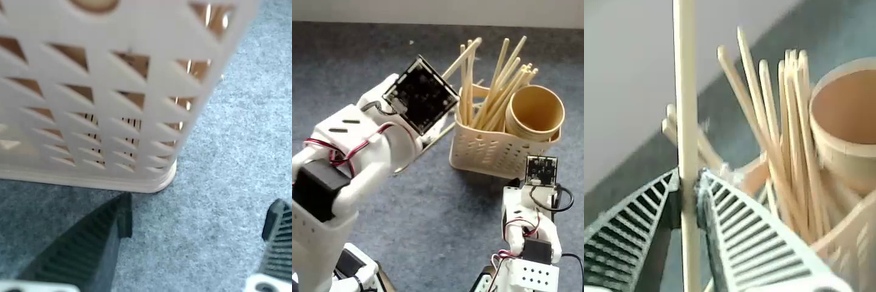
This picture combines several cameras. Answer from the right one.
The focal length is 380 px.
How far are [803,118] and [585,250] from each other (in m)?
0.209

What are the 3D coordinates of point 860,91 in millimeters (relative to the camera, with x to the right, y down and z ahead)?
(99, -42, 297)

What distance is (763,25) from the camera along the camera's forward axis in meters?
0.639

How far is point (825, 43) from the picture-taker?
549mm

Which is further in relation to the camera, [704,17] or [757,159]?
[704,17]

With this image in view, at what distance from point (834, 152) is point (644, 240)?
18.7 cm

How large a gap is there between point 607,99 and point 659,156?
10.5 cm

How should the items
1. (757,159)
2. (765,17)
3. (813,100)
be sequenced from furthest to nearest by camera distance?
(765,17), (757,159), (813,100)

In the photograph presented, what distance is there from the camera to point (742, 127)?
50.1cm

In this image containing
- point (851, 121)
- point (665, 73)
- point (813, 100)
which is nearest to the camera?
point (813, 100)

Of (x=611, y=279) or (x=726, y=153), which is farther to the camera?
(x=726, y=153)

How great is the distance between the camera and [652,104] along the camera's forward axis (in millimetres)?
551

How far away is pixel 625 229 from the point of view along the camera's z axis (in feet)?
0.338

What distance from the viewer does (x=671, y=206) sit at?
0.125 meters

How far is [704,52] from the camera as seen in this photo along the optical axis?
576 millimetres

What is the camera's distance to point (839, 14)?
57.9 cm

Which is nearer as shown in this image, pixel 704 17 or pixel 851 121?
pixel 851 121

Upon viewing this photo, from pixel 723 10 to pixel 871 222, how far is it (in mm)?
401

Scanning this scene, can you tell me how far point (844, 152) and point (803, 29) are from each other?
1.253 feet

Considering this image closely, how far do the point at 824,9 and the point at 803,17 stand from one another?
1.34 inches

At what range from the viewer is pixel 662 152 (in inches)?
20.37

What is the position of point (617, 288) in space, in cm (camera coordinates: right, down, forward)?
(-2.5, 3.2, 8.4)

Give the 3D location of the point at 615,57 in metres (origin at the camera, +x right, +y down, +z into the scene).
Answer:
(-0.150, -0.117, 0.479)
